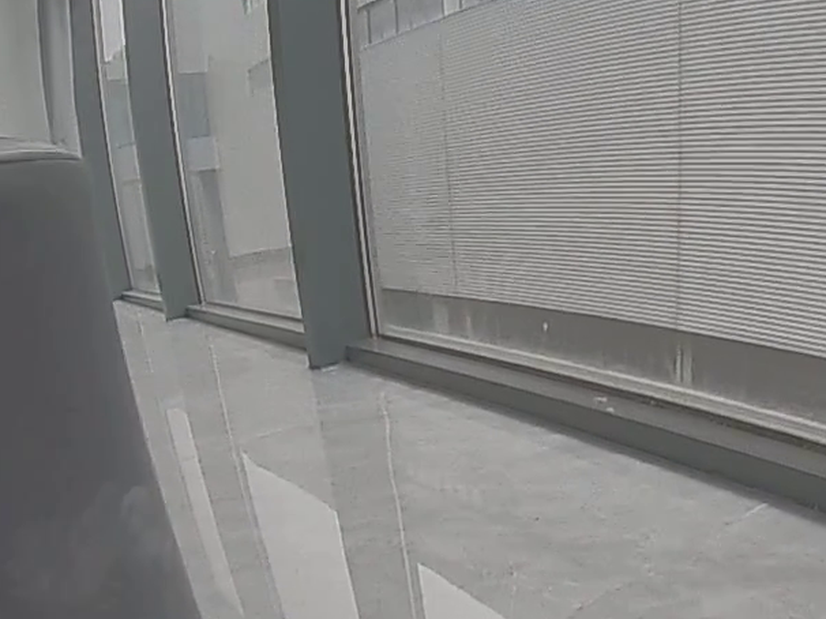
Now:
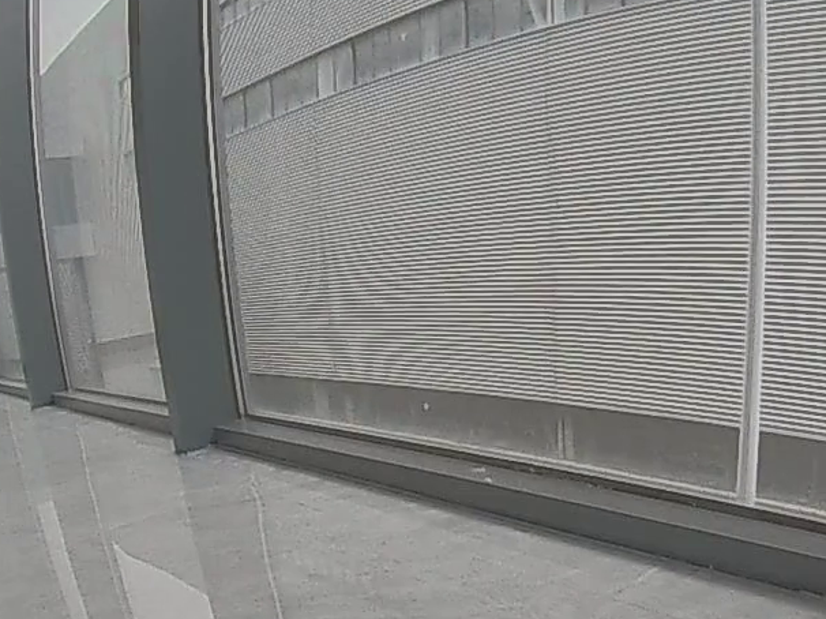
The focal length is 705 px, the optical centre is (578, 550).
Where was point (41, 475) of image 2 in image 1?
[174, 384]
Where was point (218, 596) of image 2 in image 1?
[348, 502]
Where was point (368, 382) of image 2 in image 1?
[495, 299]
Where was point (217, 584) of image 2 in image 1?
[346, 491]
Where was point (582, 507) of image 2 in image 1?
[699, 433]
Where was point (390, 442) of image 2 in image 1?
[515, 358]
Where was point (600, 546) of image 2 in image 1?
[714, 472]
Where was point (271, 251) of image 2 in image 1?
[401, 168]
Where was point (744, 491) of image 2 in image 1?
out of view
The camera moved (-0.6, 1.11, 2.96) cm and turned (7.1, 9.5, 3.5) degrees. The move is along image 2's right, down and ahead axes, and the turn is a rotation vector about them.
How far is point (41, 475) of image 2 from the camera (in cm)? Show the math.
In image 1: (174, 384)
Lens distortion: too large to triangulate
Depth ≈ 128.6 cm
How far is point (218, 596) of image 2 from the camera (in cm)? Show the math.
In image 1: (348, 502)
Lens distortion: too large to triangulate
Depth ≈ 75.7 cm
